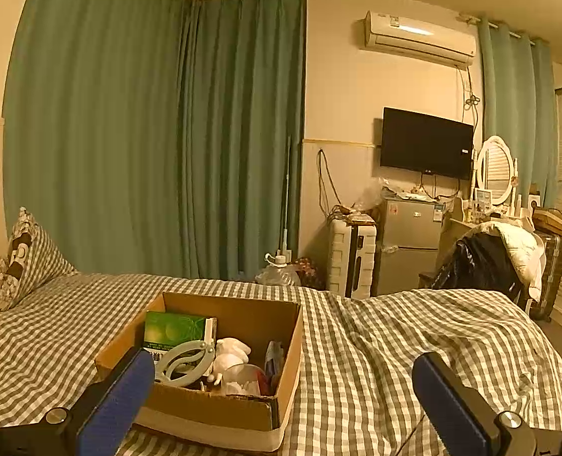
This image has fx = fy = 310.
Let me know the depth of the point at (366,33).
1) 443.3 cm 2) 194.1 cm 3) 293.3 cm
2)
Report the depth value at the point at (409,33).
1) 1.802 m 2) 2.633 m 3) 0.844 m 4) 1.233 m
1)
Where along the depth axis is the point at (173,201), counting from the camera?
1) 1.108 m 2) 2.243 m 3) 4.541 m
2)
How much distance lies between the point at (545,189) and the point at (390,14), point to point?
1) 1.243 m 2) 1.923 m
2)
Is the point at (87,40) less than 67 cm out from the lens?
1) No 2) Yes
1)
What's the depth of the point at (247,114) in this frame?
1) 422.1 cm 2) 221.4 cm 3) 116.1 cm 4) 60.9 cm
2)
